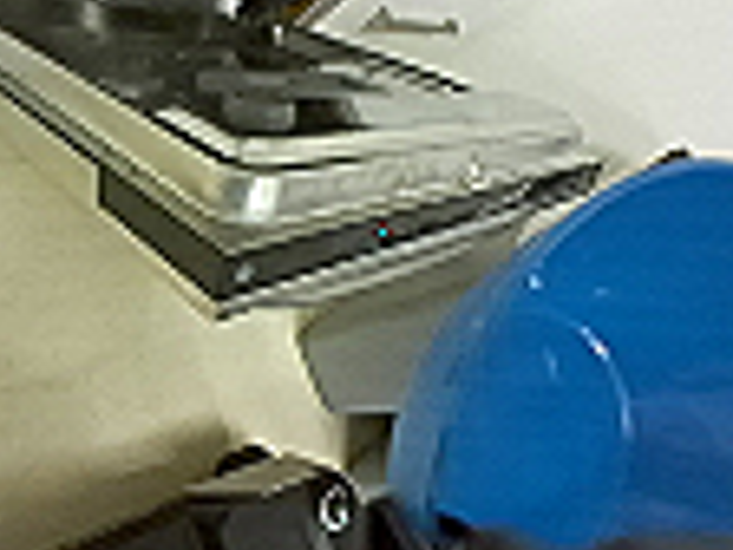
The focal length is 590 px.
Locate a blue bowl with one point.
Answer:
(670, 369)

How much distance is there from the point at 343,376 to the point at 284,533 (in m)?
0.43

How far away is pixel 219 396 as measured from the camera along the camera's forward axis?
3.530ft

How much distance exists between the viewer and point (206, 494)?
770 mm

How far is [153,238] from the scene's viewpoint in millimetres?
380

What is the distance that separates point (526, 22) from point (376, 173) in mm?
901

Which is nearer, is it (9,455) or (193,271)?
(193,271)

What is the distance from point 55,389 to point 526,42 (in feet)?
3.50

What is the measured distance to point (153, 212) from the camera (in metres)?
0.37

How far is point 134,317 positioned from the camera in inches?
38.94

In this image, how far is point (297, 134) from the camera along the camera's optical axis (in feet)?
1.35

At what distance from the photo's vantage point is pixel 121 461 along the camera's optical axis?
3.010 feet

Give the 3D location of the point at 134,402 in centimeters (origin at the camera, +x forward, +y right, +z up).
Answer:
(95.6, -38.8, -21.3)

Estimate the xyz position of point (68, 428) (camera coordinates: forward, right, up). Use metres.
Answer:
(0.873, -0.459, -0.238)

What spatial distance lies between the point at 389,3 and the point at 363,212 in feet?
2.44

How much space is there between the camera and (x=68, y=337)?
0.90m

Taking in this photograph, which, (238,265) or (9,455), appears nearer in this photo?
(238,265)

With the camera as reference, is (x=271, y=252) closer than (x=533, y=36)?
Yes
